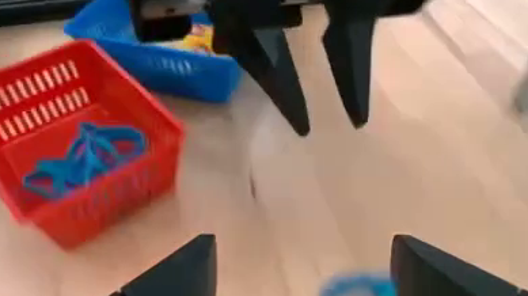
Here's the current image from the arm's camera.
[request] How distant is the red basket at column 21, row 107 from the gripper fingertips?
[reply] 0.318m from the fingertips.
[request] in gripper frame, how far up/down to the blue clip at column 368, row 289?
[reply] The gripper should go 0.104m down.
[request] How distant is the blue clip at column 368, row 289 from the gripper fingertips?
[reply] 0.179m from the fingertips.
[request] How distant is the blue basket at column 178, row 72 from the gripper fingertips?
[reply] 0.291m from the fingertips.
